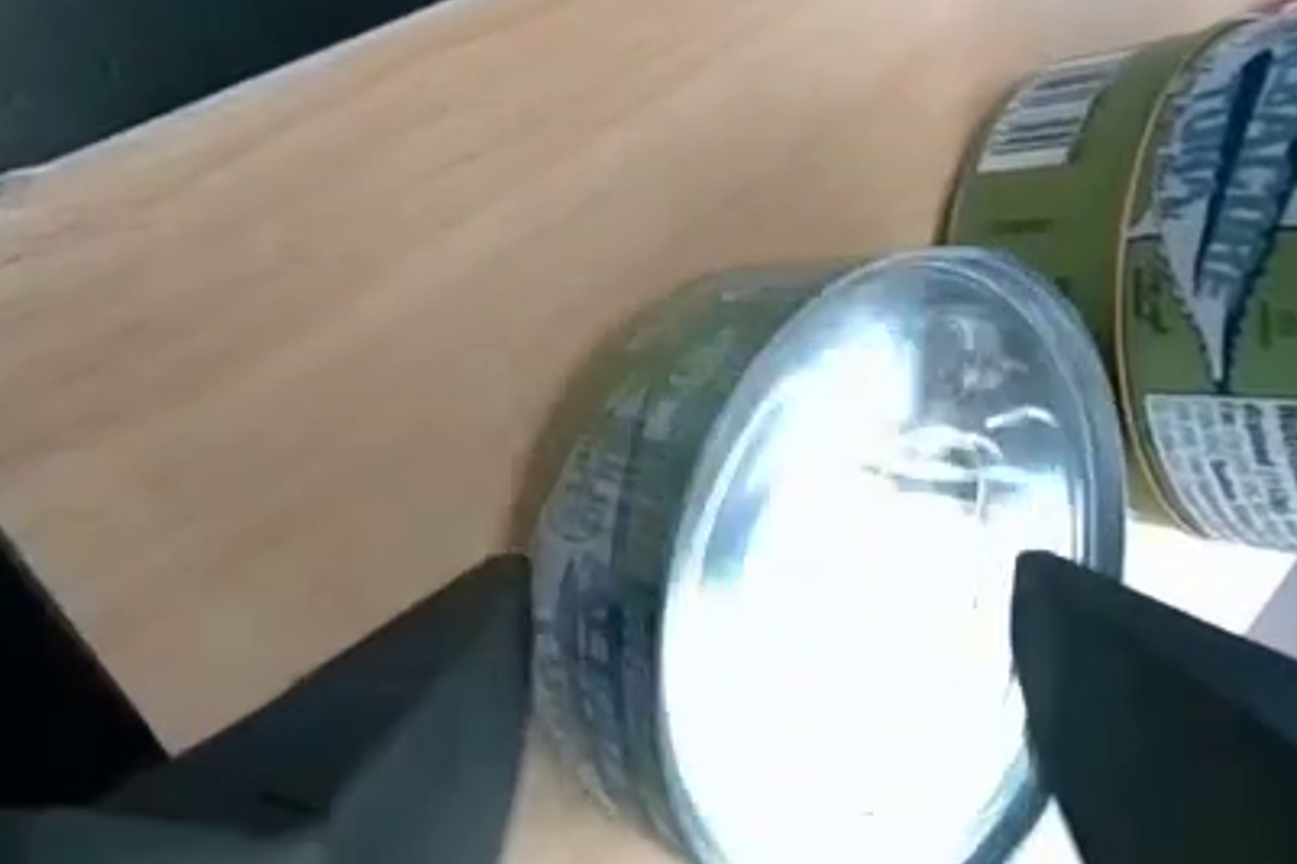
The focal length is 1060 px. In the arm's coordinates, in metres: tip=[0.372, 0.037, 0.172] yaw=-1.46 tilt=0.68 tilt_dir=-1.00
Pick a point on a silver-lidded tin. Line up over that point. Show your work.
Silver-lidded tin: at (845, 593)
Going straight down, the gripper lands at: (761, 591)
Offset right in the picture ≈ 0.014 m
Offset up in the picture ≈ -0.003 m
Picture right, in the arm's axes = (cos(yaw), sin(yaw)) = (cos(-1.46), sin(-1.46)) = (0.111, -0.994)
Picture up, in the arm's axes = (-sin(yaw), cos(yaw)) = (0.994, 0.111)
Move = offset right × picture right + offset up × picture up = 0.014 × (0.111, -0.994) + (-0.003) × (0.994, 0.111) = (-0.001, -0.014) m
Goal = tip + move = (0.372, 0.037) + (-0.001, -0.014) = (0.371, 0.023) m
Length of the move = √((-0.001)² + (-0.014)²) = 0.014 m
Lined up already (within 0.02 m)? 0.014 < 0.02, so yes
